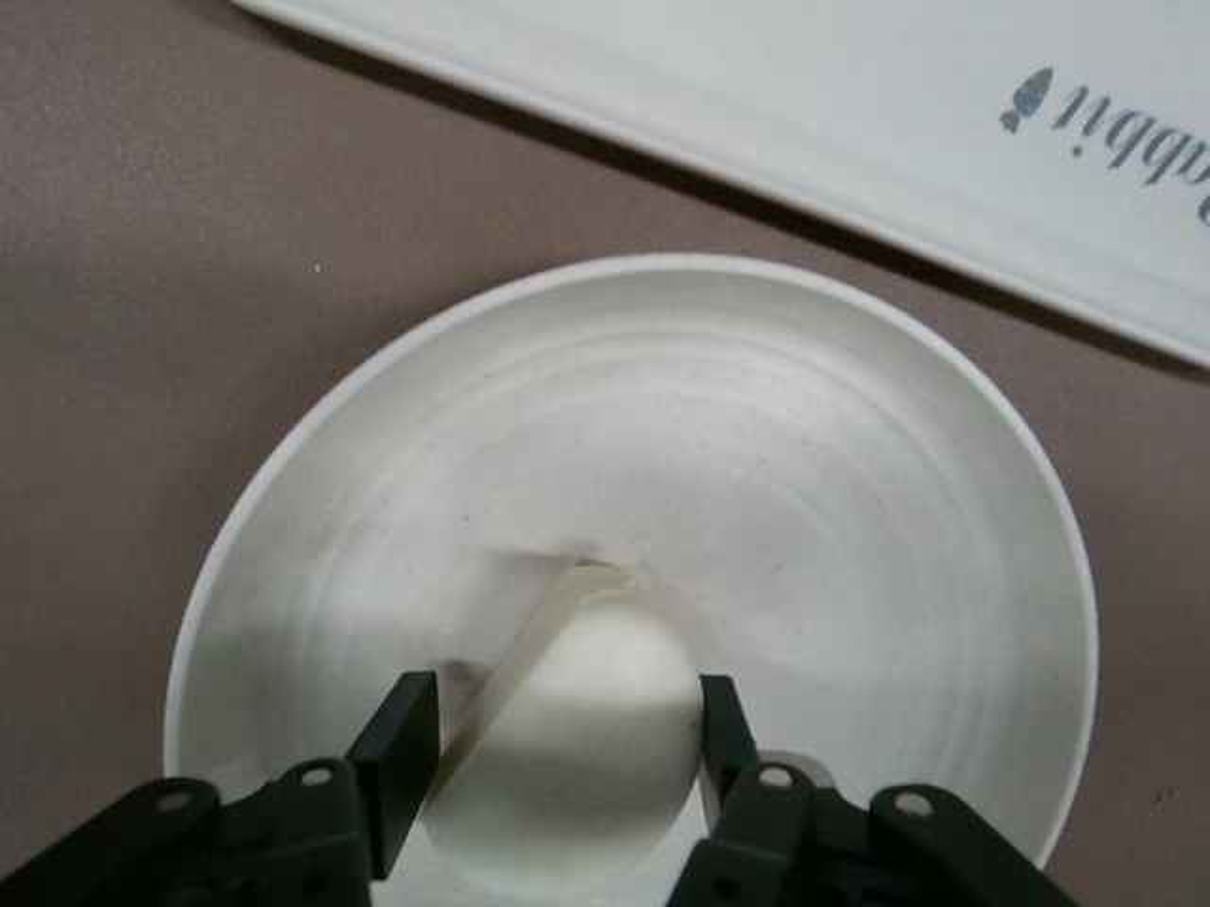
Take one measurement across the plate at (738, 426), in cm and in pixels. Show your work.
Physical size ≈ 17.8 cm
Edges: (236, 507), (1088, 575)
Size in pixels = √((1088 - 236)² + (575 - 507)²) = 855 px
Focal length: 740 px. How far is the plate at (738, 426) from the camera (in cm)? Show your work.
Distance = focal length × physical size / size in pixels = 740 × 17.8 / 855 = 15.4 cm
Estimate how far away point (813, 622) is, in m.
0.18
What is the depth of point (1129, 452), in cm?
19.0
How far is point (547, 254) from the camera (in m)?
0.16
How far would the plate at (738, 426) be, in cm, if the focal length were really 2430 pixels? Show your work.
Distance = focal length × physical size / size in pixels = 2430 × 17.8 / 855 = 50.6 cm
